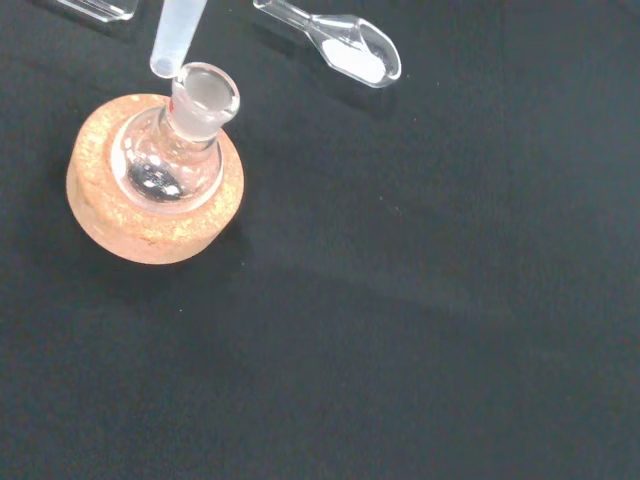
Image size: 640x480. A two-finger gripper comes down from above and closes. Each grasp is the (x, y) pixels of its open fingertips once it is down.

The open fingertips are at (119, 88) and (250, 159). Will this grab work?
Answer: Yes

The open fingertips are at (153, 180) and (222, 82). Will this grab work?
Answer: Yes

